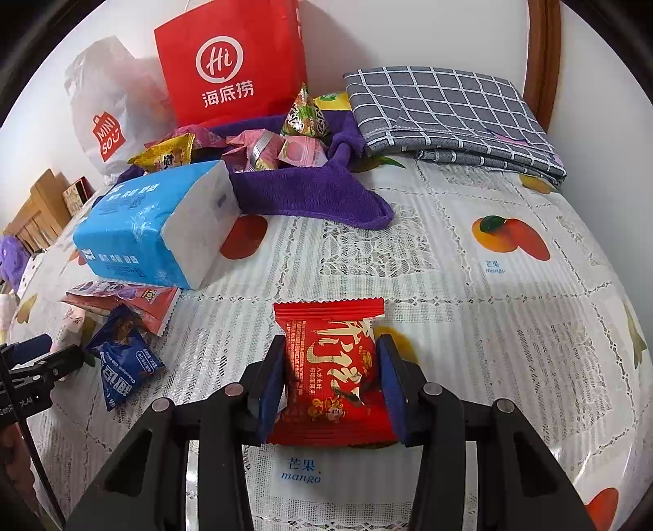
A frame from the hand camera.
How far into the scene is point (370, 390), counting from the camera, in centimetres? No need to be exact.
10 centimetres

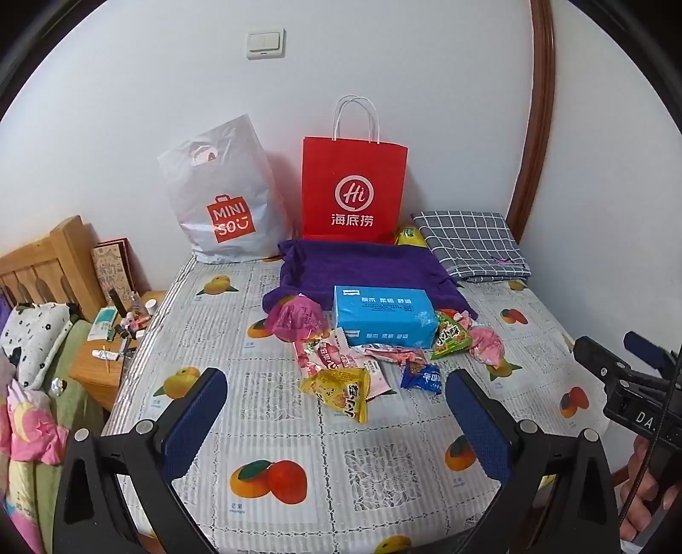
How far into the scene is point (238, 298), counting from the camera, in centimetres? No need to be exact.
47 centimetres

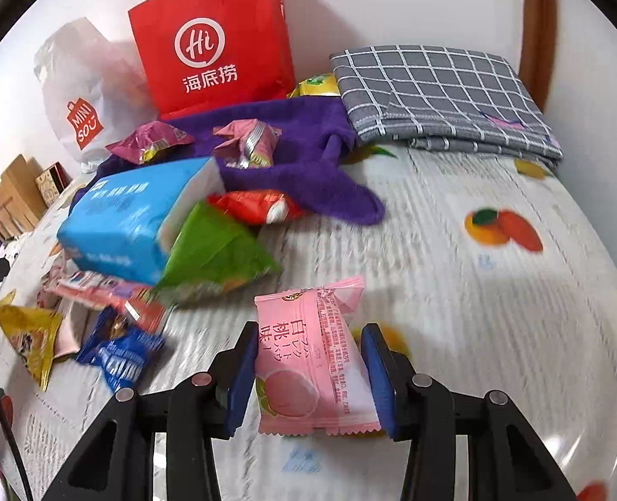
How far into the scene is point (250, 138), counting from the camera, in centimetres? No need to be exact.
23 centimetres

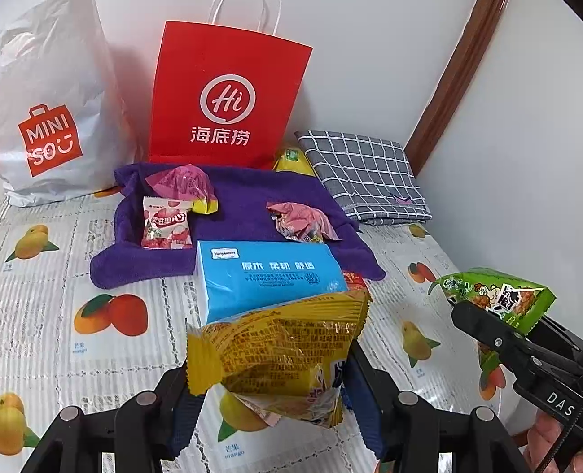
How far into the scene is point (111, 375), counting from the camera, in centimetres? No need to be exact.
19 centimetres

